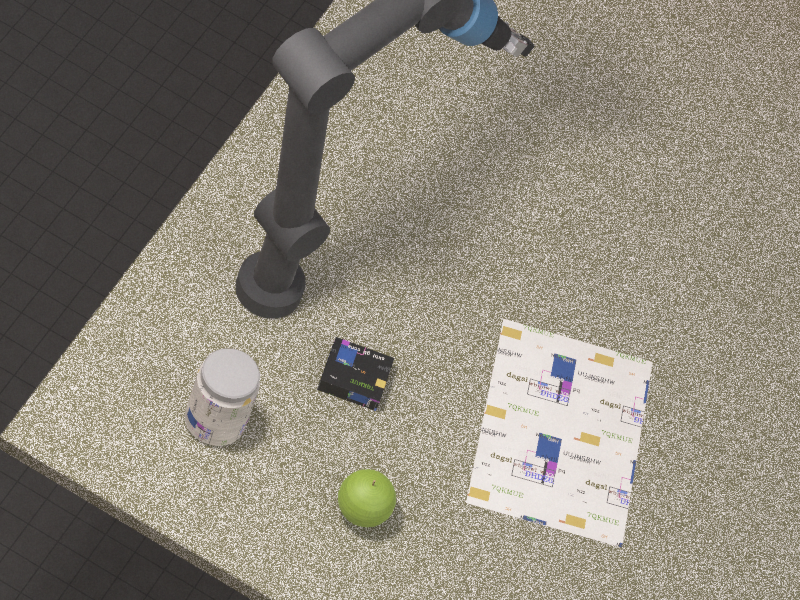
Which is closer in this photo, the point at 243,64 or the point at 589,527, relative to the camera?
the point at 589,527

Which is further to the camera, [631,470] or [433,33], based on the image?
[433,33]

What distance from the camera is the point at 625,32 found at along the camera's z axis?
14.290ft

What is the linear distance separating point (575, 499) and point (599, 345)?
0.248 meters

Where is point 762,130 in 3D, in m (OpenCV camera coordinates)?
(0.520, -0.243, 4.312)

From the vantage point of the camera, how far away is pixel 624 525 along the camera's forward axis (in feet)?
12.758

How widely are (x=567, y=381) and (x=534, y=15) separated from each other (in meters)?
0.621

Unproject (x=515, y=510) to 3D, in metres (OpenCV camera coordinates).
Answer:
(0.148, 0.271, 3.863)

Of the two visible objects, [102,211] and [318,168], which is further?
[102,211]

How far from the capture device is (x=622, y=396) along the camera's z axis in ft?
13.123

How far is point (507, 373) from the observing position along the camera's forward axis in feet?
13.052

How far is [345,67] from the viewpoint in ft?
11.481

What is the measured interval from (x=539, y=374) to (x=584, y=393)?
6.5cm

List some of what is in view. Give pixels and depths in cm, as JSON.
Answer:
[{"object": "box", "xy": [355, 373], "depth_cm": 389.3}]

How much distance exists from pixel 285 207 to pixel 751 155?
0.837 meters

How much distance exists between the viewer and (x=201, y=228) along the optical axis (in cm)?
399.5

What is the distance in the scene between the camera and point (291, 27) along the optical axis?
532.0cm

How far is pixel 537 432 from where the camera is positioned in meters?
3.937
